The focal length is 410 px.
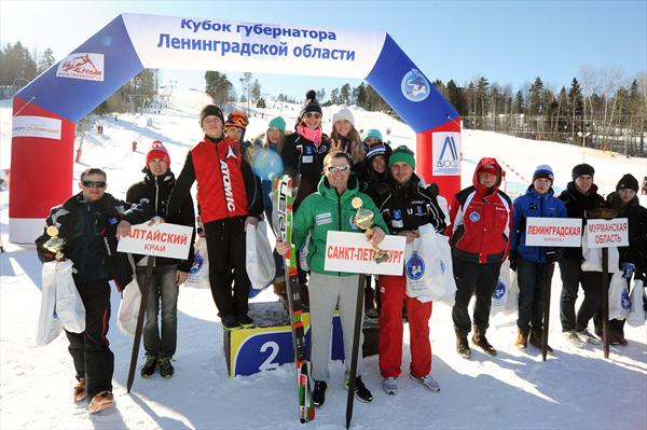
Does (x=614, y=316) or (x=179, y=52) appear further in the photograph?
(x=179, y=52)

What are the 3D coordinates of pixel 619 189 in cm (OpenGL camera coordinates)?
(315, 28, -434)

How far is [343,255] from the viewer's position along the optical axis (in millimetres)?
2900

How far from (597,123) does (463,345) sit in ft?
209

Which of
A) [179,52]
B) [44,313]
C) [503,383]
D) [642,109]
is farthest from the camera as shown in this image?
[642,109]

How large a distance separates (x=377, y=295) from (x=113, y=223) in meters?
2.56

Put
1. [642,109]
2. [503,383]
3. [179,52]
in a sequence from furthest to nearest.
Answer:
[642,109] > [179,52] > [503,383]

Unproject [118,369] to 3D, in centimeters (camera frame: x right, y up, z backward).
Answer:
(-183, -138, -364)

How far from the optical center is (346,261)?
290cm

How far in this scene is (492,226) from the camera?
153 inches

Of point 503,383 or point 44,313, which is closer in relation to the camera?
point 44,313

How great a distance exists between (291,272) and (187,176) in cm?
128

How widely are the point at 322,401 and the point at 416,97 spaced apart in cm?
620

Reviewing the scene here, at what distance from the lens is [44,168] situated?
739 cm

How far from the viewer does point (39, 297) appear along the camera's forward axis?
5285 millimetres

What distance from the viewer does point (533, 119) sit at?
6406cm

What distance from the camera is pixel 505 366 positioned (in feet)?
12.6

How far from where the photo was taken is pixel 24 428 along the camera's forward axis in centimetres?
281

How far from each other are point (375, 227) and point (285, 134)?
1.98 metres

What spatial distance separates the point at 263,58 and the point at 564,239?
5538mm

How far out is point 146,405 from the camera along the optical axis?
314 centimetres

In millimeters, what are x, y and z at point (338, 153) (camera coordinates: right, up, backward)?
(114, 480, -3186)

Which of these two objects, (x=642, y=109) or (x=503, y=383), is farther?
(x=642, y=109)
